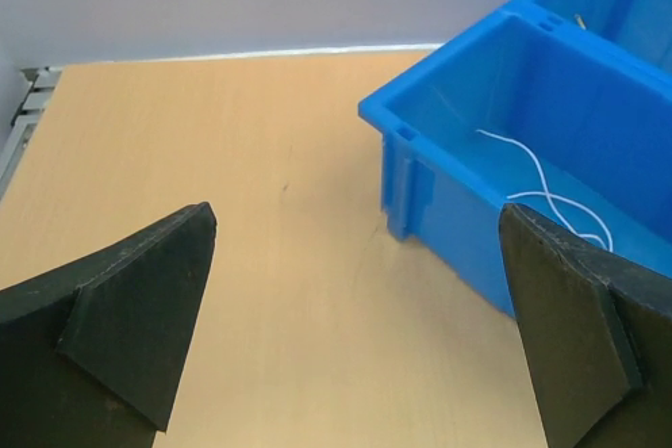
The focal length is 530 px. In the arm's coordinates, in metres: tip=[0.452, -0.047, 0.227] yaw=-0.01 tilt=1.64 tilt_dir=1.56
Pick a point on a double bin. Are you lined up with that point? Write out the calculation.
Double bin: at (454, 114)
Going straight down, the gripper lands at: (366, 433)
Error right in the image ≈ 0.065 m
Error up in the image ≈ 0.199 m
Image right, in the arm's axes = (cos(yaw), sin(yaw)) = (cos(-0.01), sin(-0.01)) = (1.000, -0.010)
Image up, in the arm's axes = (-sin(yaw), cos(yaw)) = (0.010, 1.000)
Move = error right * image right + error up * image up = 0.065 * (1.000, -0.010) + 0.199 * (0.010, 1.000) = (0.067, 0.198) m
New position = tip + move = (0.452, -0.047) + (0.067, 0.198) = (0.519, 0.151) m
Length of the move = sqrt(0.067^2 + 0.198^2) = 0.209 m
Lined up (within 0.02 m)? 0.209 >= 0.02, so no
